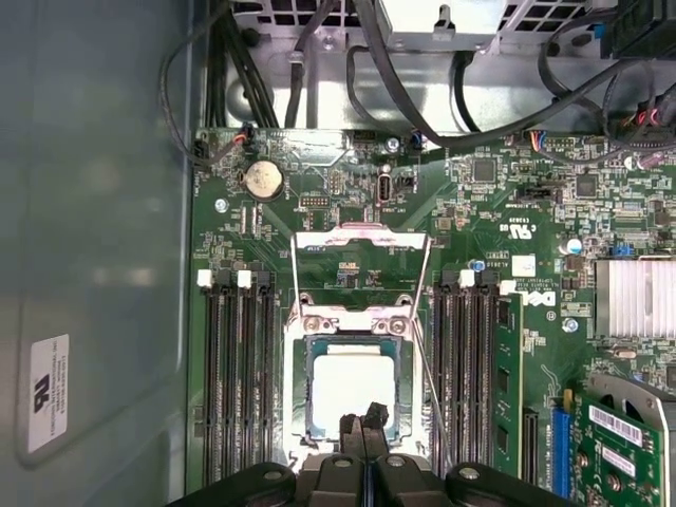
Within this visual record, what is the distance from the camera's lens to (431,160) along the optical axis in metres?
0.24

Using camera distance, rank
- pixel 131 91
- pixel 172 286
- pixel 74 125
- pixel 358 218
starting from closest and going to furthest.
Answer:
pixel 74 125, pixel 131 91, pixel 172 286, pixel 358 218

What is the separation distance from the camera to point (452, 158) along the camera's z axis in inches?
9.29

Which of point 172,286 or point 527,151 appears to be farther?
point 527,151

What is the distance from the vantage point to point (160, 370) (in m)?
0.20

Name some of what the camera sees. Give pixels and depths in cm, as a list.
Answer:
- socket (298, 364): 23.0 cm
- cpu (353, 386): 22.3 cm

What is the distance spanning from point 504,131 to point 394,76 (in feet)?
0.28

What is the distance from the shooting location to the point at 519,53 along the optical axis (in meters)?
0.25

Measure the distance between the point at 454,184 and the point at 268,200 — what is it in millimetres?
104

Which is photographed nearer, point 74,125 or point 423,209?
point 74,125

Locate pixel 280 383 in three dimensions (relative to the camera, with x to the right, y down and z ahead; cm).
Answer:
(-3.1, 6.9, 23.0)

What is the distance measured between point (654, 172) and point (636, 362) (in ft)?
0.36

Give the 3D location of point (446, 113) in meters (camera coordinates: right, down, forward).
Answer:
(0.065, -0.087, 0.250)

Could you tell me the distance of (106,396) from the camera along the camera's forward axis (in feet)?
0.50

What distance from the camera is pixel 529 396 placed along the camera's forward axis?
233 millimetres

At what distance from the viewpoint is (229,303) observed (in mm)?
227

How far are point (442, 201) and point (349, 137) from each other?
0.207ft

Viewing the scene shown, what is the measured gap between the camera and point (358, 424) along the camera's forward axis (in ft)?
0.49
